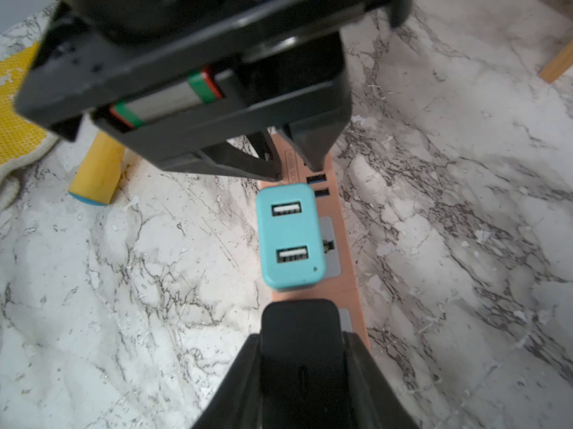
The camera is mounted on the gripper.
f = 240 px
<question>What depth does the camera see the plug near (289, 234) at, in centimetres? Digits only.</question>
<answer>9.7</answer>
<question>Please tell me the depth of pixel (409, 169) as seen from the camera. Answer in centimetres. Digits only.</question>
<answer>17.8</answer>
<question>In the actual world, pixel (101, 410) is how far from the plug near (289, 234), in centimetres? Digits only.</question>
<answer>17.4</answer>
